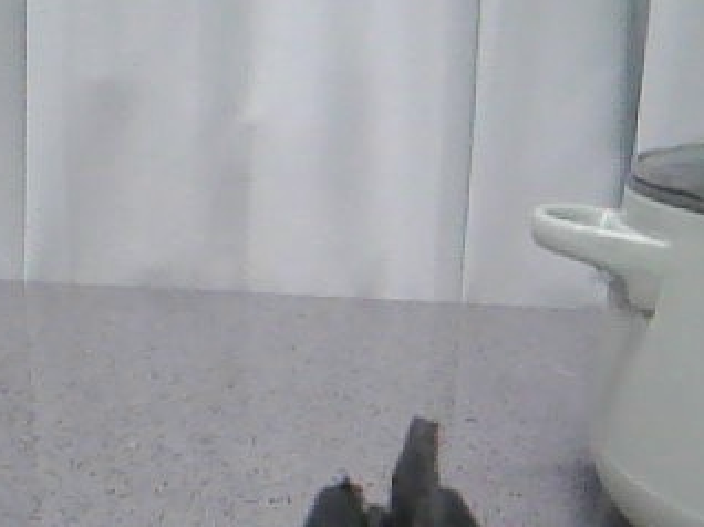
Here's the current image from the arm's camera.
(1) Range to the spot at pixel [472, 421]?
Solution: 533 millimetres
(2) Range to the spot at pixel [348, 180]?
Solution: 780 millimetres
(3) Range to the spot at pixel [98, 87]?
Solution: 760 millimetres
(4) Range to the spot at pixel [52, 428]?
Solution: 504 millimetres
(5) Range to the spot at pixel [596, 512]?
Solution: 430 millimetres
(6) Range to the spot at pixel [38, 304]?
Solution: 738 millimetres
